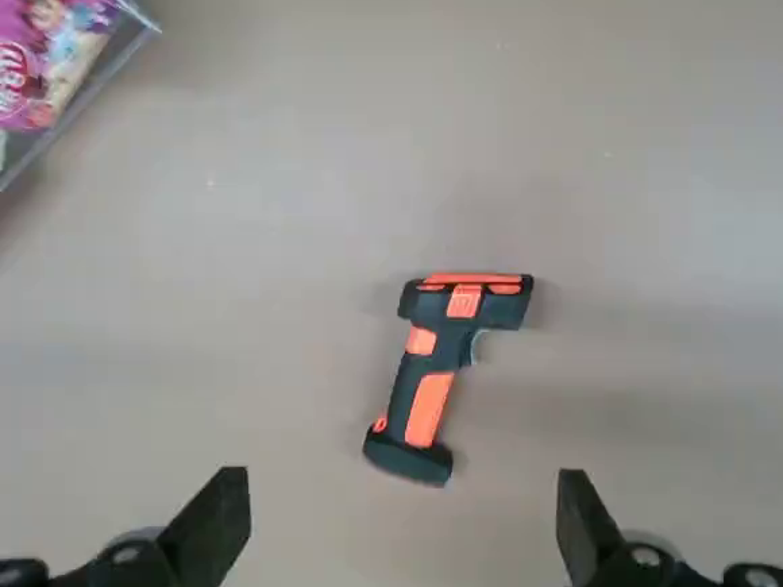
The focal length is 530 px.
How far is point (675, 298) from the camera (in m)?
0.448
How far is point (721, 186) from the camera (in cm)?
43.7
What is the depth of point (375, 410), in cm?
47.7
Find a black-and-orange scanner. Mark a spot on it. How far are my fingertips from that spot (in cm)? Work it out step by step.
Where the fingertips would meet: pixel (406, 477), depth ≈ 15.6 cm
Black-and-orange scanner: pixel (448, 309), depth ≈ 40.9 cm
Ahead = object depth - fingertip depth = 40.9 - 15.6 = 25.3 cm
Right of the fingertips ≈ 2.0 cm
Down from the fingertips ≈ -4.9 cm
Straight-line distance = √(ahead² + right² + down²) = √(25.3² + 2.0² + (-4.9)²) = 25.8 cm
